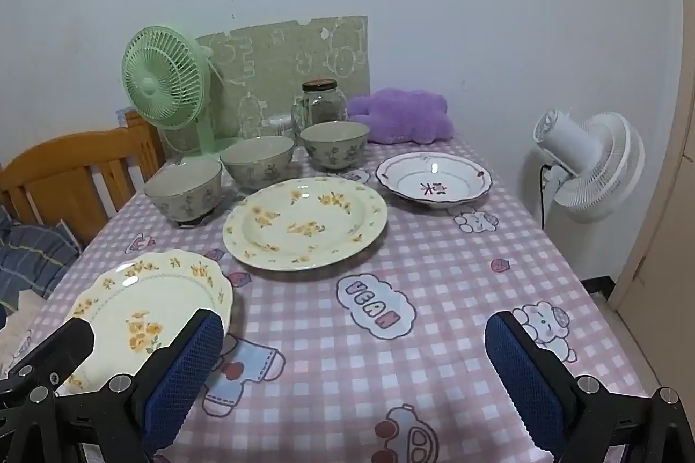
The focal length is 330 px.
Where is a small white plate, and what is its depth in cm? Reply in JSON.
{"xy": [437, 181], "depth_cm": 52.5}
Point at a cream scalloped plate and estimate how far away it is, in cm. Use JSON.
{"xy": [306, 222], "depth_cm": 44.4}
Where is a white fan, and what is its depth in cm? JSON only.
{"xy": [598, 156], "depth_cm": 58.6}
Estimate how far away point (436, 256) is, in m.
0.38
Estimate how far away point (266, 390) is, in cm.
24.3
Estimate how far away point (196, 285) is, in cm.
33.0
